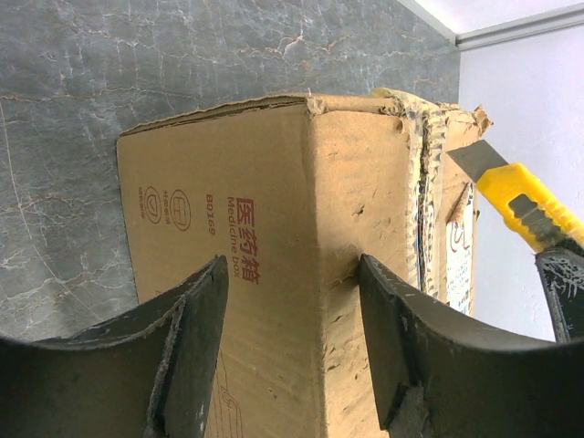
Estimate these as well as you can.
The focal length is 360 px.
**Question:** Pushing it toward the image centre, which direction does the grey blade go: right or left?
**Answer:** Left.

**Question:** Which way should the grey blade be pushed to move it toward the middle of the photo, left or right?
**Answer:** Left.

